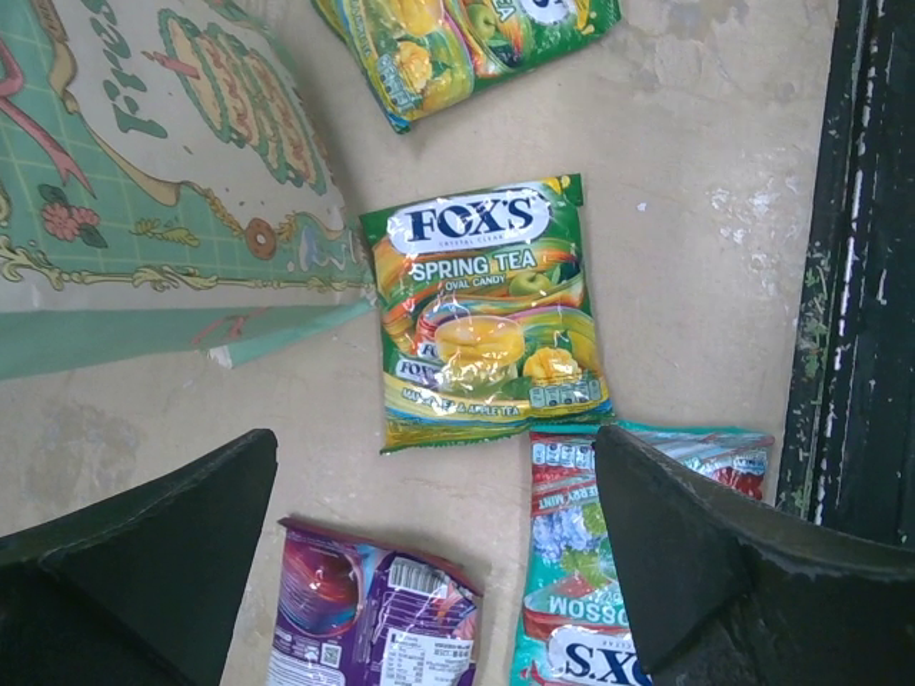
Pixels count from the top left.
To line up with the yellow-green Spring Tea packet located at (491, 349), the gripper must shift right.
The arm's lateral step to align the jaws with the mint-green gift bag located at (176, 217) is 4.0 inches to the left.
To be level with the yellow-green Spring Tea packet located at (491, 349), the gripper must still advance 5.3 inches.
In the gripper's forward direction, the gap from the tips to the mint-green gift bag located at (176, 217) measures 3.9 inches.
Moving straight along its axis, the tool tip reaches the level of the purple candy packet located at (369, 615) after 0.8 inches.
